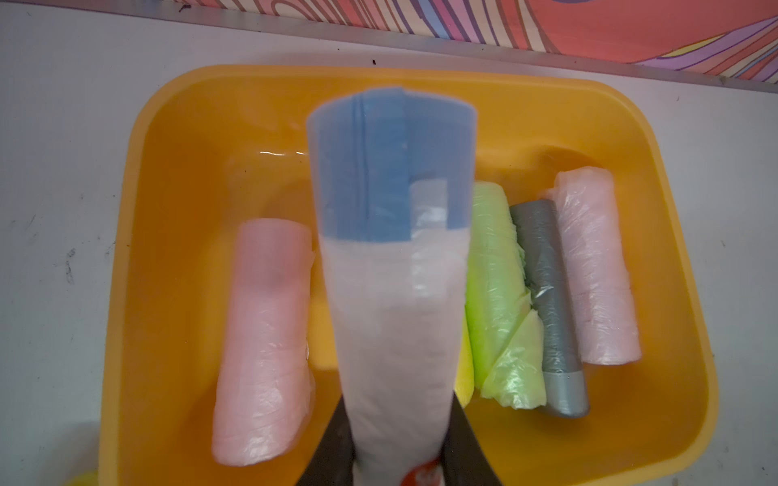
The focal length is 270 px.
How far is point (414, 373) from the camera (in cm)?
5.6
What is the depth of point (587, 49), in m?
0.319
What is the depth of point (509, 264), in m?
0.189
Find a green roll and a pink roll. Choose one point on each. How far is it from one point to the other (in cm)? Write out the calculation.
Green roll: at (503, 322), depth ≈ 18.0 cm
Pink roll: at (263, 389), depth ≈ 16.4 cm
Difference across the image ≈ 15.5 cm
Depth difference = 18.0 - 16.4 = 1.6 cm
Distance = √(difference across the image² + depth difference²) = √(15.5² + 1.6²) = 15.6 cm
